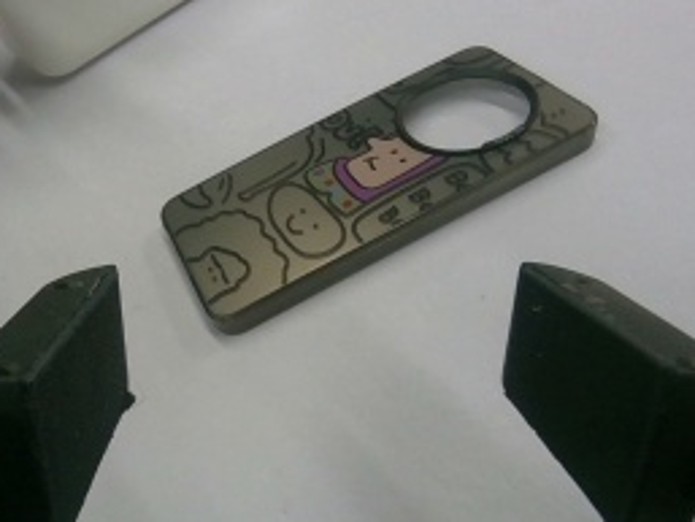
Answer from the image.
The overall length of the cartoon-printed phone case works out to 161 mm.
The distance from the camera to the cartoon-printed phone case comes out to 228 mm.
